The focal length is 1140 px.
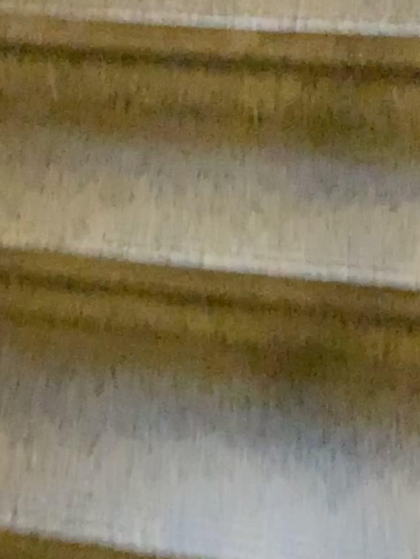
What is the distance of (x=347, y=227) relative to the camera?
139cm

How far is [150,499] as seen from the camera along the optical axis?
127 cm

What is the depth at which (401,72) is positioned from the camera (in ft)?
4.87

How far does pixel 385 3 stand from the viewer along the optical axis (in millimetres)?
1558

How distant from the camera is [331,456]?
1300 millimetres

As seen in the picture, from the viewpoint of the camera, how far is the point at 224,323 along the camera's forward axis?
1.41 m

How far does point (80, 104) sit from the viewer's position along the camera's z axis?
1.65 m

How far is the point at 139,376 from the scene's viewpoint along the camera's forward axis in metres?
1.45

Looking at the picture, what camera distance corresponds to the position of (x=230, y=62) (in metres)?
1.57
